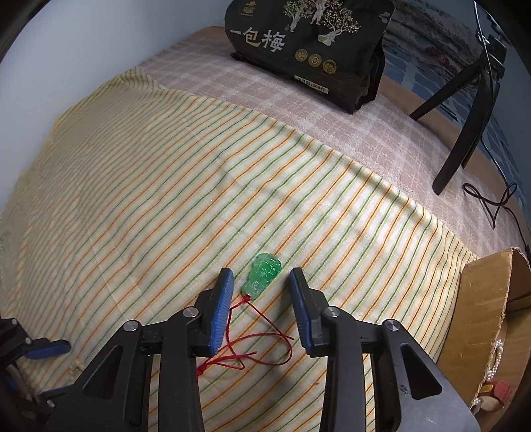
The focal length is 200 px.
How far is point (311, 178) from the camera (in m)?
0.149
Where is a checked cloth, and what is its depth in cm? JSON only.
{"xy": [282, 110], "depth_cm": 18.4}
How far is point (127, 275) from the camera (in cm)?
12.0
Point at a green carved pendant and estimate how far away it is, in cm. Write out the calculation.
Pixel: (264, 276)
Opposite edges: (244, 295), (275, 255)
Apparent size = sqrt((275 - 244)**2 + (295 - 255)**2) = 51 px
Real size ~ 3.1 cm
Depth = focal length * real size / apparent size = 200 * 3.1 / 51 = 12.2 cm
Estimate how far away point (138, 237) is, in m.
0.131
